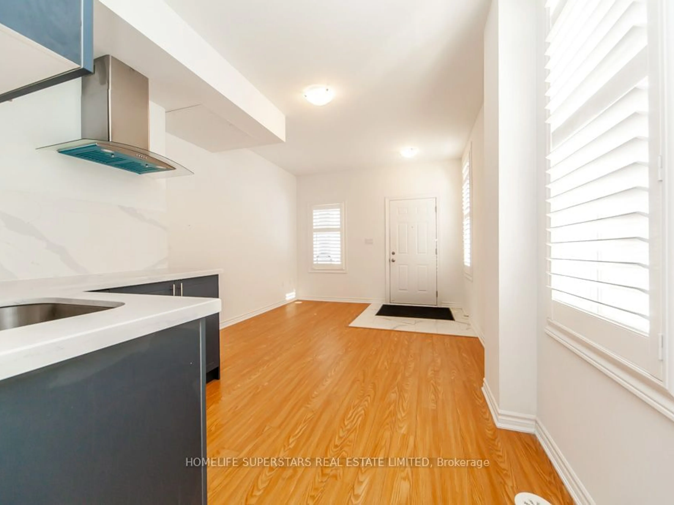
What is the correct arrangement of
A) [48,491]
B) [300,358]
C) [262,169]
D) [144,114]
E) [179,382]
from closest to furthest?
[48,491] < [179,382] < [144,114] < [300,358] < [262,169]

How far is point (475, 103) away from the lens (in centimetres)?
307

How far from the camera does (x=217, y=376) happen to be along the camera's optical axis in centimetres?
228

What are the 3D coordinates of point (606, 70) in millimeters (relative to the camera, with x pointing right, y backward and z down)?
(965, -1002, -651)

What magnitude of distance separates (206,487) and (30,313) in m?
0.89

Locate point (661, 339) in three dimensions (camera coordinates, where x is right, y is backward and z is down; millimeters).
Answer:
(901, -780, 243)

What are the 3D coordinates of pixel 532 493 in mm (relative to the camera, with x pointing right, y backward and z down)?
(840, -1206, 1036)

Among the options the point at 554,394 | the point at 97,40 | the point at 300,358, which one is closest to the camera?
the point at 554,394

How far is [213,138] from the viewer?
315 cm

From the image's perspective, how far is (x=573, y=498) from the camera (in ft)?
3.83

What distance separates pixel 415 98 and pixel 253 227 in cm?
291

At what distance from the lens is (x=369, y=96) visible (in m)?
2.88

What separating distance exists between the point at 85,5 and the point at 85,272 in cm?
170

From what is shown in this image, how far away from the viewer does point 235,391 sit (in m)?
2.08

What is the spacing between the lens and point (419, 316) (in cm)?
435

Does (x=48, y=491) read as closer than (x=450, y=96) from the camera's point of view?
Yes

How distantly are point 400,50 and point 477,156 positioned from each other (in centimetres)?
173

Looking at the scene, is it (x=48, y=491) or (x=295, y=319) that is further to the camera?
(x=295, y=319)

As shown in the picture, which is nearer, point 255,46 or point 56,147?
point 56,147

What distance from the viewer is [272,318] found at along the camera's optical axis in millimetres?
4206

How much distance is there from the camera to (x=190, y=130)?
2.94m

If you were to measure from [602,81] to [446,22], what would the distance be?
1.40 meters

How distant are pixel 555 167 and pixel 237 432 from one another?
219cm
